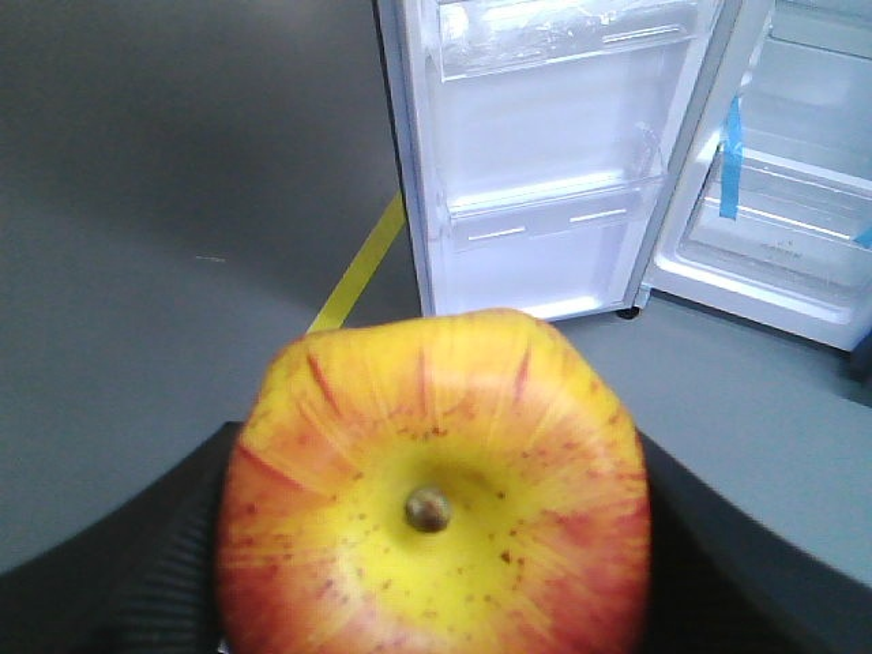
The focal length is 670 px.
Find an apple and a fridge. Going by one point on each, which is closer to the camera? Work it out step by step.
Apple: at (438, 487), depth ≈ 9.8 cm
Fridge: at (601, 153), depth ≈ 87.6 cm
Comparison: 9.8 < 87.6
Answer: apple
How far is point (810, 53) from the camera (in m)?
1.188
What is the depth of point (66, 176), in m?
1.583
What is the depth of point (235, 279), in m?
1.387
